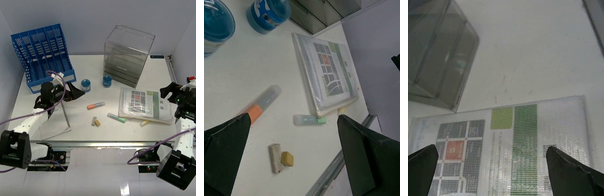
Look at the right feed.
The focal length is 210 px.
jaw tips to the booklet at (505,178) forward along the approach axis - 5.9 cm.
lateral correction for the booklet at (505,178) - Right 1.4 cm.
